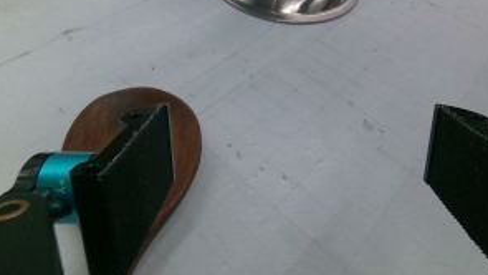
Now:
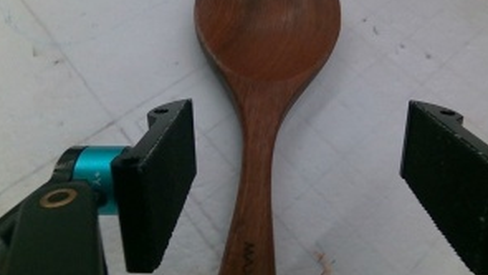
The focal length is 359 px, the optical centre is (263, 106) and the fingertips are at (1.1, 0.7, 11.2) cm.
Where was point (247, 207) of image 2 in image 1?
out of view
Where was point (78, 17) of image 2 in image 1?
out of view
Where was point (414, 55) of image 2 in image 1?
[271, 177]
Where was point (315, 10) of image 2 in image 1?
[179, 144]
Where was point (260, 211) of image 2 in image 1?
out of view
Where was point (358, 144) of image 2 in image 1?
out of view
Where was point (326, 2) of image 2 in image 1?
[189, 135]
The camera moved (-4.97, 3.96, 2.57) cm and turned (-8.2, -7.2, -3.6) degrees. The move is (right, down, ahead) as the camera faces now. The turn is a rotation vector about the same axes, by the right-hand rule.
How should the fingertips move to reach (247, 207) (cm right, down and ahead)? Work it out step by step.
In image 1: out of view, so can't triangulate
Depth by eye ~ 12.7 cm
Right of the camera = (x - centre x) * depth / focal length = (247 - 263) * 12.7 / 359 = -0.6 cm
Down from the camera = (y - centre y) * depth / focal length = (207 - 106) * 12.7 / 359 = 3.6 cm
From the fingertips = (right, down, depth) - fingertips = (-0.6, 3.6, 12.7) - (1.1, 0.7, 11.2) = (-1.7, 2.9, 1.5) cm
Between the fingers? no
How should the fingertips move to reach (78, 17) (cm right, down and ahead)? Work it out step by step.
In image 1: out of view, so can't triangulate
Depth by eye ~ 19.0 cm
Right of the camera = (x - centre x) * depth / focal length = (78 - 263) * 19.0 / 359 = -9.8 cm
Down from the camera = (y - centre y) * depth / focal length = (17 - 106) * 19.0 / 359 = -4.7 cm
From the fingertips = (right, down, depth) - fingertips = (-9.8, -4.7, 19.0) - (1.1, 0.7, 11.2) = (-10.9, -5.4, 7.8) cm
Between the fingers? no
